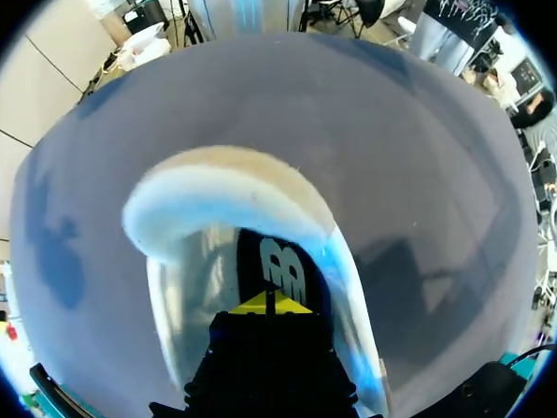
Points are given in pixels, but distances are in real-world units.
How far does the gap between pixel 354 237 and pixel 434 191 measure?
110 mm

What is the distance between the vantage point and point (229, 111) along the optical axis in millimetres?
170

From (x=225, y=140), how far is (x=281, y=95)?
73 millimetres

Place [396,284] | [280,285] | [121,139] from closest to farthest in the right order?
1. [280,285]
2. [396,284]
3. [121,139]

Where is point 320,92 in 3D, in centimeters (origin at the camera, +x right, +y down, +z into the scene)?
(4.4, -12.1, 17.6)

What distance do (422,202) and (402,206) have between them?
2.9cm

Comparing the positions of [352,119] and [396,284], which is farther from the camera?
[352,119]

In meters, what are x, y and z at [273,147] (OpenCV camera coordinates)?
(-0.004, -0.053, 0.163)

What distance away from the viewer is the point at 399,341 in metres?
0.132

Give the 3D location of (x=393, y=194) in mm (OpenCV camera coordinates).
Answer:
(105, -14, 157)

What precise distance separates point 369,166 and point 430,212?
8.1cm

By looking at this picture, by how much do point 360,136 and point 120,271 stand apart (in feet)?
0.879

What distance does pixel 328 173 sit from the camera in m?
0.159

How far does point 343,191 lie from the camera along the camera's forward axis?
15.7 centimetres

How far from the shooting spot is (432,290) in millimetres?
141

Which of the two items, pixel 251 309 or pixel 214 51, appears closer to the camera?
pixel 251 309

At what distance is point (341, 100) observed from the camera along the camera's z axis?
175 mm

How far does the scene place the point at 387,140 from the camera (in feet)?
0.548

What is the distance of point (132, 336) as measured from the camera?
13.0 centimetres

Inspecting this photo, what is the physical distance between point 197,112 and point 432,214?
0.256m

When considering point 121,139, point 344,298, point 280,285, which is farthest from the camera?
point 121,139

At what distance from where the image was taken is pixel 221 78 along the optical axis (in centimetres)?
17.9

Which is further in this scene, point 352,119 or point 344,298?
point 352,119
